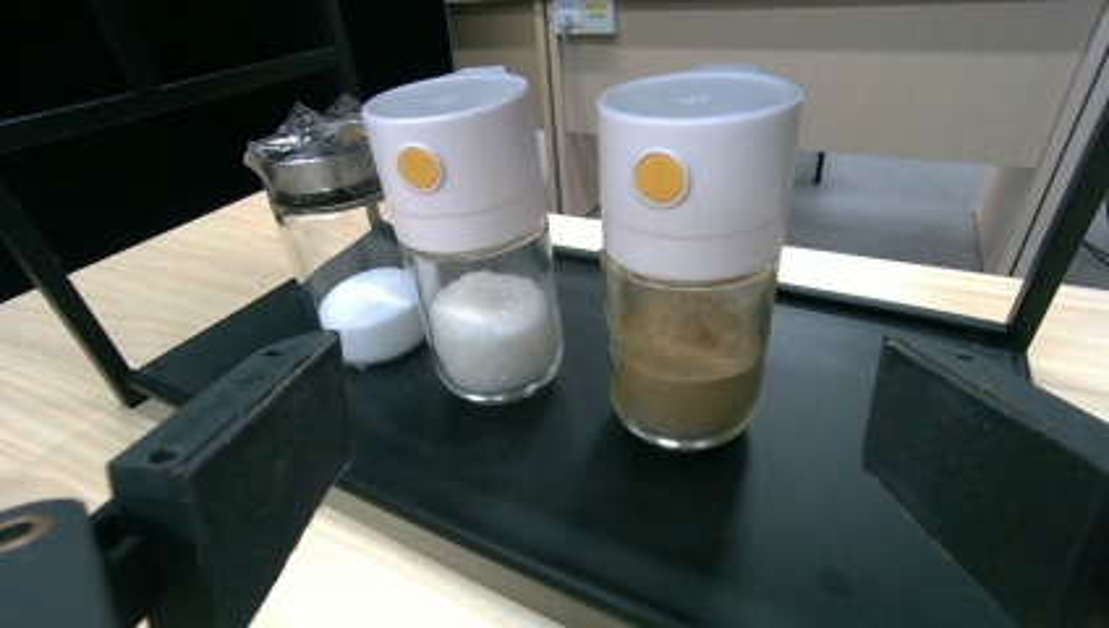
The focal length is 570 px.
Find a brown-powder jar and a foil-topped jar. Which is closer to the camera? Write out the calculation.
Brown-powder jar: at (691, 354), depth ≈ 18.9 cm
Foil-topped jar: at (354, 307), depth ≈ 26.5 cm
Compare the depths: 18.9 < 26.5
Closer to the camera: brown-powder jar
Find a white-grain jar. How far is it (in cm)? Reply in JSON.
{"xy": [490, 325], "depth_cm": 22.4}
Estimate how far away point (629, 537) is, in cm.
19.5
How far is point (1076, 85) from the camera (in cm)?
111.1
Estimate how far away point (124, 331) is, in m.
0.35
